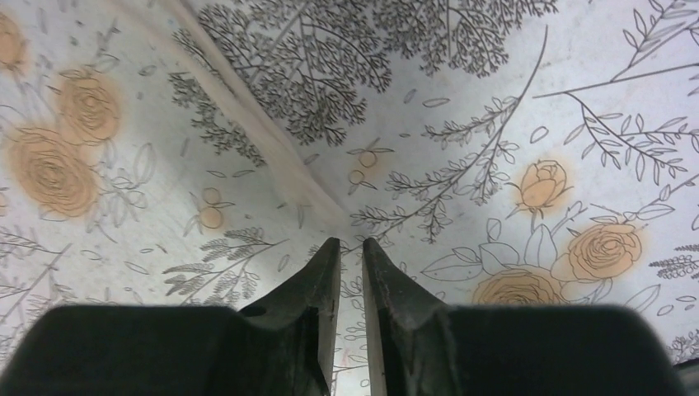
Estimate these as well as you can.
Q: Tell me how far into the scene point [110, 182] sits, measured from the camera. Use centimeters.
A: Roughly 16.2 cm from the viewpoint.
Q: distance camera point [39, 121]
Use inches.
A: Maybe 6.1 in.
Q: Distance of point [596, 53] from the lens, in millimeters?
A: Depth: 116 mm.
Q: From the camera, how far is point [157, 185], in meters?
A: Roughly 0.159 m from the viewpoint.
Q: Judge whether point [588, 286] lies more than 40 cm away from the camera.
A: No.
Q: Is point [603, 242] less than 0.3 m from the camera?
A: Yes.
